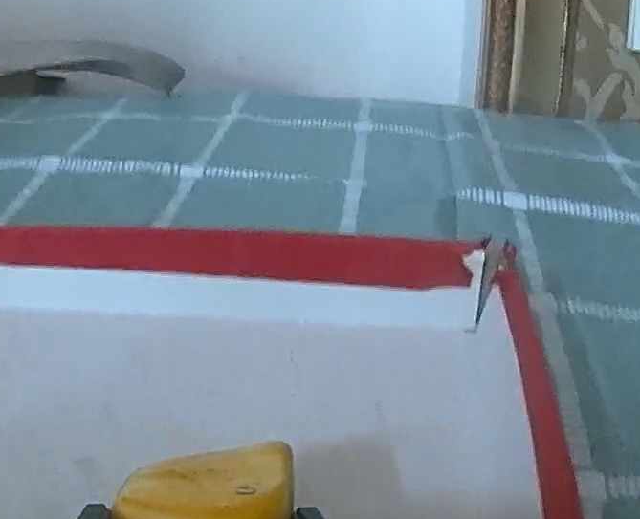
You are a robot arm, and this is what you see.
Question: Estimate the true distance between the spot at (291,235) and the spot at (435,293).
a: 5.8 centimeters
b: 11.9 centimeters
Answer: a

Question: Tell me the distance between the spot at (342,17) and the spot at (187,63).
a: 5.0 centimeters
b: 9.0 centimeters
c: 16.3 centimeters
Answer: c

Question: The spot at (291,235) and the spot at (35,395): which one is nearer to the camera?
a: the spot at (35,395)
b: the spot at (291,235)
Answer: a

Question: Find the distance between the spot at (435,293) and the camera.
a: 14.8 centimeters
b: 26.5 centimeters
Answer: b

